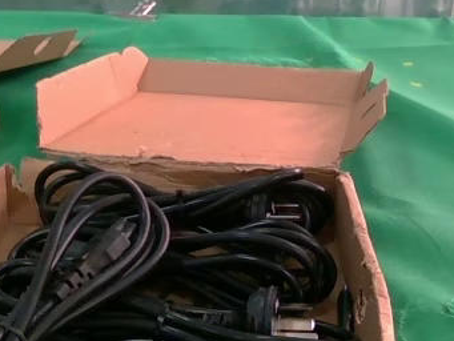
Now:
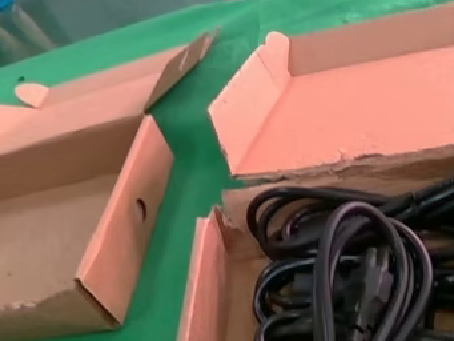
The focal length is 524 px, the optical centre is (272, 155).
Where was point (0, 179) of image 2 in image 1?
out of view
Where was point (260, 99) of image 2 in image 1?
[97, 96]
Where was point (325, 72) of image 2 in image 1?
[168, 95]
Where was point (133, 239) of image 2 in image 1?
out of view
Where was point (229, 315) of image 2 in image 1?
out of view
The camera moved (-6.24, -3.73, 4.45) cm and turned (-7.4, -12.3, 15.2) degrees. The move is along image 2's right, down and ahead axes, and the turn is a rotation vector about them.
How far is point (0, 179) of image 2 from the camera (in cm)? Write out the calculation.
In image 1: out of view, so can't triangulate
Depth by eye ~ 49.8 cm
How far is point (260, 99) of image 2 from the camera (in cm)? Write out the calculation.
In image 1: (97, 96)
Lens distortion: small
Without the rotation = (97, 96) rotated by (7.4, 12.3, -15.2) degrees = (195, 64)
Parallax in x = 195 - 260 = -65 px
Pixels from centre = 195 - 272 = -77 px
Depth = (focal length * move right - pixels from centre * move ahead) / parallax = (524 * (-6.24) - (-77) * 4.45) / (-65) = (-3269.76 - (-342.65)) / (-65) = -2927.11 / (-65) = 45.0 cm
